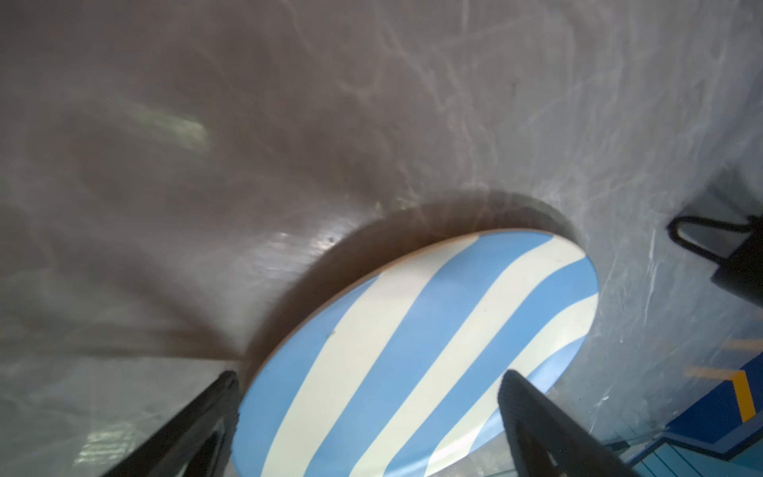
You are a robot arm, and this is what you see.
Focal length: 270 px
**Side offset from my fingertips to the striped plate near x=369, y=398? No need to be exact. Reply in plain English.**
Looks like 2 mm left.

**Along the approach direction, how far must the gripper still advance to reach the striped plate near x=369, y=398? No need to be exact. Reply in plain English.**
22 mm from the fingertips.

